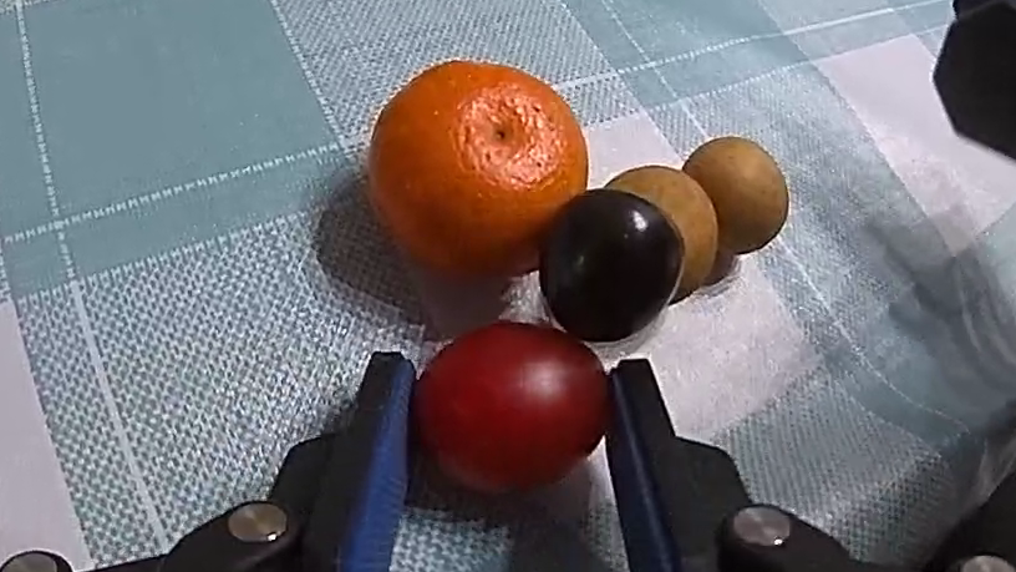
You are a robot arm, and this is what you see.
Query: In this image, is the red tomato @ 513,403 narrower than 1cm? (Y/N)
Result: N
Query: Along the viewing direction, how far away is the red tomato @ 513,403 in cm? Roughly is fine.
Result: The range from the camera to the red tomato @ 513,403 is 11cm.
